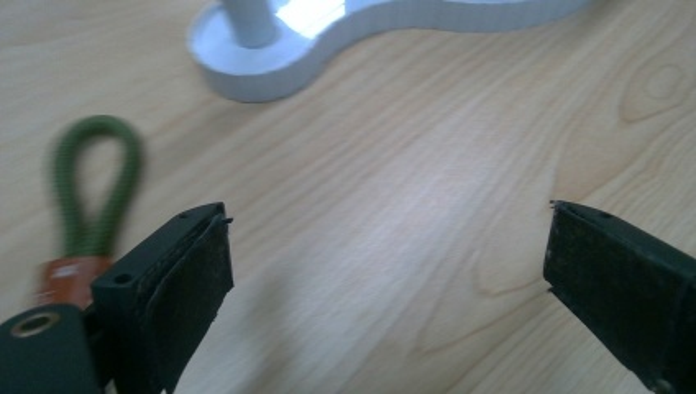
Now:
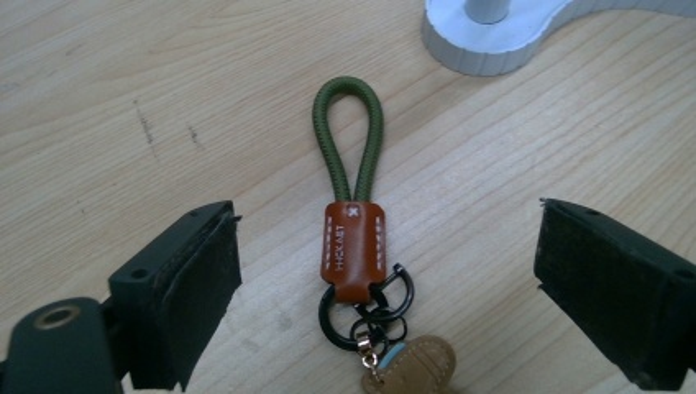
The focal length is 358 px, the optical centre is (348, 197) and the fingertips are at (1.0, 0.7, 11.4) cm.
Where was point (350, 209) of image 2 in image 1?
[68, 267]
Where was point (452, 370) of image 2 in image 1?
out of view
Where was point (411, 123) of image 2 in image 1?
[178, 160]
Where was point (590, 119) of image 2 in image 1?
[370, 134]
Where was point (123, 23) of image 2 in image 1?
out of view
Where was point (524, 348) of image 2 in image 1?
out of view
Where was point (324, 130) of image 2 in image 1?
[61, 177]
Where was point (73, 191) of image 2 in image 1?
out of view
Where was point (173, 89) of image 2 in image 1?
out of view
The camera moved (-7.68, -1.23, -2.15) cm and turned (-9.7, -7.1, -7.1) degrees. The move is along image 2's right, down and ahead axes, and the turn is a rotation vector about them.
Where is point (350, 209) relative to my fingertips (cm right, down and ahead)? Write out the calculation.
Same point in image 1: (68, 267)
Lens distortion: small
Corrected for the turn = (68, 267) rotated by (9.7, 7.1, 7.1) degrees = (134, 173)
Shift in x = 134 − 350 = -216 px
Pixels from centre = 134 − 348 = -214 px
Depth = (focal length × move right − pixels from centre × move ahead) / shift = (358 × (-7.68) − (-214) × (-2.15)) / (-216) = (-2749.44 − 460.1) / (-216) = -3209.54 / (-216) = 14.9 cm
Right of the camera = (x − centre x) × depth / focal length = (350 − 348) × 14.9 / 358 = 0.1 cm
Down from the camera = (y − centre y) × depth / focal length = (209 − 197) × 14.9 / 358 = 0.5 cm
Offset = (right, down, depth) − fingertips = (0.1, 0.5, 14.9) − (1.0, 0.7, 11.4) = (-0.9, -0.2, 3.5) cm
Would closing now pinch that exact spot? no
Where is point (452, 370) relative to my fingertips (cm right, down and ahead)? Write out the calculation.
Same point in image 1: out of view, so can't triangulate
Estimated depth ≈ 12.8 cm
Right of the camera = (x − centre x) × depth / focal length = (452 − 348) × 12.8 / 358 = 3.7 cm
Down from the camera = (y − centre y) × depth / focal length = (370 − 197) × 12.8 / 358 = 6.2 cm
Offset = (right, down, depth) − fingertips = (3.7, 6.2, 12.8) − (1.0, 0.7, 11.4) = (2.7, 5.5, 1.4) cm
Would closing now pinch that exact spot? no
